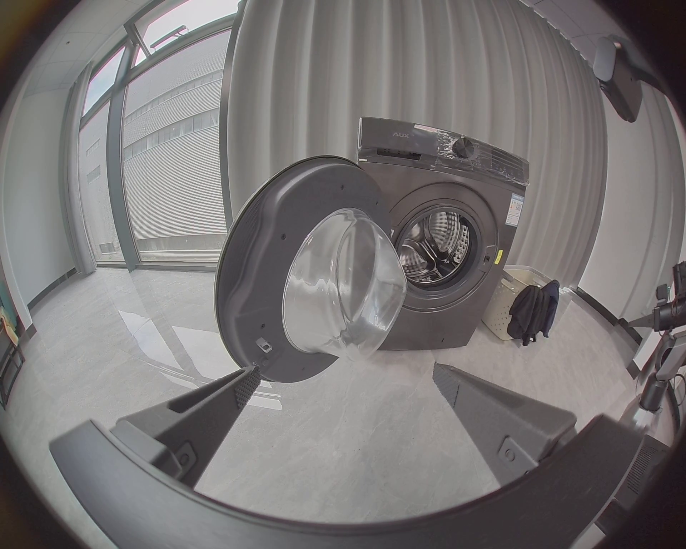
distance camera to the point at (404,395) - 59.3 cm.
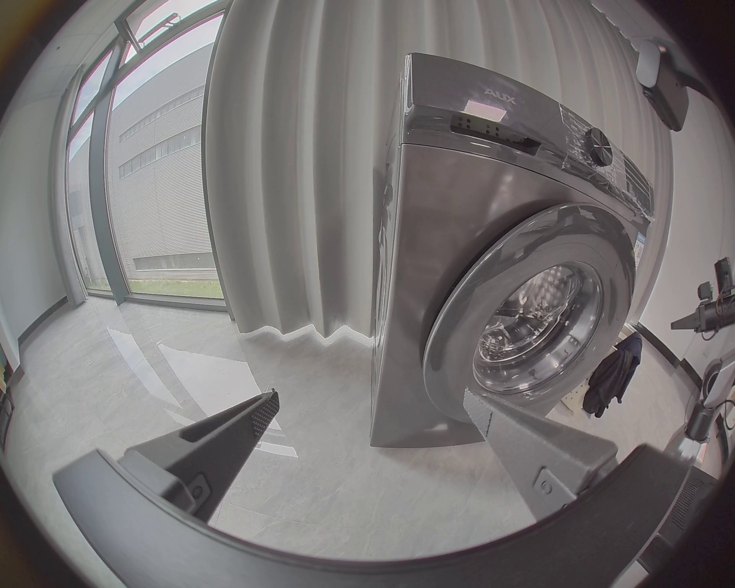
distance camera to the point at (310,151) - 58.9 cm.
